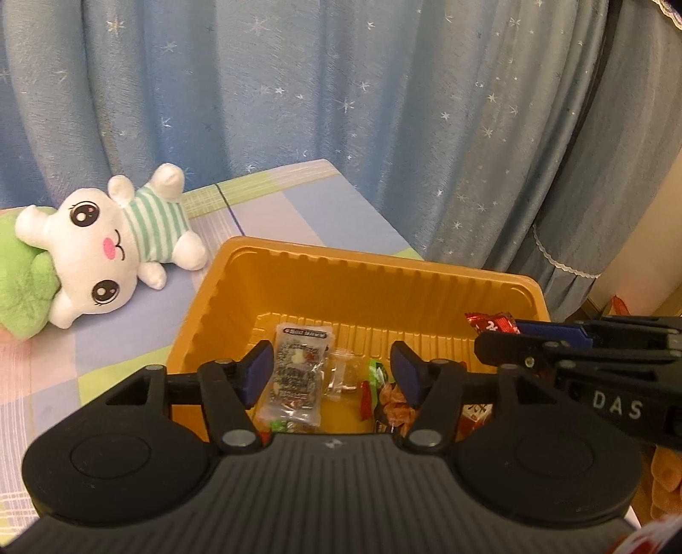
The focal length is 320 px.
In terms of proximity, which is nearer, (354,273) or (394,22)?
(354,273)

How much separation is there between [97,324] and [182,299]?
10.0cm

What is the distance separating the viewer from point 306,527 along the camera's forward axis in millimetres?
37

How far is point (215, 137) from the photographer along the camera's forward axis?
46.5 centimetres

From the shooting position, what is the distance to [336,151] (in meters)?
0.640

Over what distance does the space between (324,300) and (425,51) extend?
548 millimetres

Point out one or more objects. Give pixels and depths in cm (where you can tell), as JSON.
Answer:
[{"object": "small clear sachet", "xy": [341, 371]}, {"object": "checked cloth", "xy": [290, 205], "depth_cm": 40.0}, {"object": "orange plastic tray", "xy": [362, 260], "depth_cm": 24.5}, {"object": "white plush rabbit", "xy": [107, 239], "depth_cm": 23.2}, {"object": "clear speckled packet", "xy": [294, 375]}, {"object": "red candy", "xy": [490, 322], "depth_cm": 16.5}]

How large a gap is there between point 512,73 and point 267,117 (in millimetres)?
740

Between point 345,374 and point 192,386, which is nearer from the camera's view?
point 192,386

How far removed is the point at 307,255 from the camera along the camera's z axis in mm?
247

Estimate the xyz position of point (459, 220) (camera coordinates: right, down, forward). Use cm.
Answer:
(46.1, -18.3, 108.9)

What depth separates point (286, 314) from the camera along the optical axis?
0.283 metres

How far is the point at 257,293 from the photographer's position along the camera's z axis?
270 millimetres

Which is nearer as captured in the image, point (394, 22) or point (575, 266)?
point (394, 22)

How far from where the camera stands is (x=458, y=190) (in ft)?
3.298

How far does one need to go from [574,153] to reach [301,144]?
0.898m

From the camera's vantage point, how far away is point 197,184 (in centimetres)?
51.7

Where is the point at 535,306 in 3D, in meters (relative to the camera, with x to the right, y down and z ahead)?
(0.166, 0.029, 0.222)
